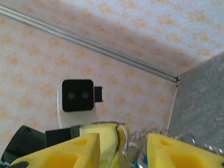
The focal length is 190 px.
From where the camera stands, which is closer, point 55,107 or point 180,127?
point 180,127

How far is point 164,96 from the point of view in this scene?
0.90m

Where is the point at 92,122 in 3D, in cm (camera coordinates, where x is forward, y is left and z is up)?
(24.9, 2.4, -4.8)

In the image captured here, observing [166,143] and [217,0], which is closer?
[166,143]

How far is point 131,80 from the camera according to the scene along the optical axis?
0.89 m

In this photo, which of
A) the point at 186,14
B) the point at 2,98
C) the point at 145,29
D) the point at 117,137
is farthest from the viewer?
the point at 2,98

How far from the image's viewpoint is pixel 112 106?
33.65 inches

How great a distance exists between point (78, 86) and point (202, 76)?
55.3 centimetres

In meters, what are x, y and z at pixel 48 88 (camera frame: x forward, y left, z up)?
(0.822, 0.268, -0.018)

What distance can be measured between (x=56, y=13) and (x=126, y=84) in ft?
1.39

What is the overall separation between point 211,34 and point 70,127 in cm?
50.7

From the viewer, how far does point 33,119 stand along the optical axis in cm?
79.1

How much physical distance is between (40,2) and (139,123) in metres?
0.64

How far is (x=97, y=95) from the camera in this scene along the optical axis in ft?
0.86

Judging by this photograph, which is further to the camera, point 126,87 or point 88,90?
point 126,87

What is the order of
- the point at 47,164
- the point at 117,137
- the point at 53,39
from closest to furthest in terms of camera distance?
the point at 47,164
the point at 117,137
the point at 53,39

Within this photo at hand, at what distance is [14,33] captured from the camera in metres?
0.84

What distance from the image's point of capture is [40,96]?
0.81 m

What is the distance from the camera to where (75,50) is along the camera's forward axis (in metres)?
0.87

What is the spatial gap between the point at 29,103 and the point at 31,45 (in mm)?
253

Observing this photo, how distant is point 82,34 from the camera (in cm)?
83.7

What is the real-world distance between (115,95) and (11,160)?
617 millimetres

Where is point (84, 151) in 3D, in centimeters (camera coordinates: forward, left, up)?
(7.5, 1.0, -2.5)
